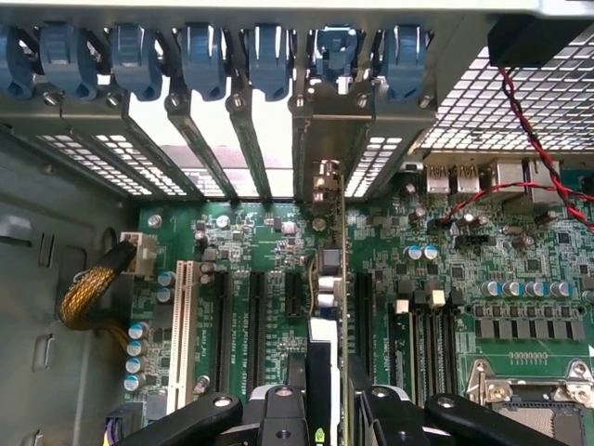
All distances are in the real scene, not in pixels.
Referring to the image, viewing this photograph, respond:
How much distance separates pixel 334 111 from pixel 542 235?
0.584ft

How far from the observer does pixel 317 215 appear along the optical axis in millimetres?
219

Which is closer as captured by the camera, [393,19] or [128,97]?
[393,19]

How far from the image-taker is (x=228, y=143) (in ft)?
0.477

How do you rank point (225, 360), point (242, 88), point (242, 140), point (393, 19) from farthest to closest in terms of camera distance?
point (225, 360), point (242, 140), point (242, 88), point (393, 19)

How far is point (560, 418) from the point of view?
20.0 cm

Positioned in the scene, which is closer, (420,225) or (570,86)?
(570,86)

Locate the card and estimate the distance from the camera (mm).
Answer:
(338,280), 154 mm

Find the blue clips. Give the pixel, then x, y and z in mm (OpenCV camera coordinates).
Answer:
[334, 46], at (11, -51, 102)

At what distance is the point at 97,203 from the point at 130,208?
0.097 ft

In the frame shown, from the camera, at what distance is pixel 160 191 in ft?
0.672

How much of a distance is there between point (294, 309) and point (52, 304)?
0.389 ft

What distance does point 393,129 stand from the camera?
0.125 metres

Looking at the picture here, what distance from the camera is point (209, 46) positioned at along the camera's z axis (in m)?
0.099

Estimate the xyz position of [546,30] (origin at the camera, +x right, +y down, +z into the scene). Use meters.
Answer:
(0.059, -0.046, 0.085)

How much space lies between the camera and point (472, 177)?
0.693ft

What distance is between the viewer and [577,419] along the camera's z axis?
20.0cm

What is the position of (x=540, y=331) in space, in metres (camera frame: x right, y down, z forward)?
(0.138, 0.059, 0.205)

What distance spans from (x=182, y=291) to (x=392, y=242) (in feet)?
0.411
